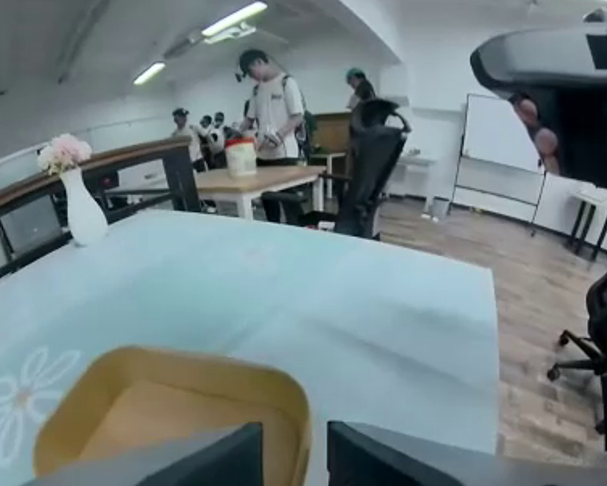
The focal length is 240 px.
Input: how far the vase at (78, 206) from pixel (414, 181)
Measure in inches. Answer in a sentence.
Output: That's roughly 161.9 in.
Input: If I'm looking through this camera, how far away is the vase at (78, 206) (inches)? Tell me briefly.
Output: Estimated at 19.8 in.
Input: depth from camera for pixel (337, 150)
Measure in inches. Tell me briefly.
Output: Approximately 163.5 in.
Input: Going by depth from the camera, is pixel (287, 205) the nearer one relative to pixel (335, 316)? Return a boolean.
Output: False
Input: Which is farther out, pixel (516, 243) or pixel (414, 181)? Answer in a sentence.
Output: Pixel (414, 181) is more distant.
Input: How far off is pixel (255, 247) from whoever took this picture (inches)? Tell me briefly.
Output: Approximately 16.6 in.
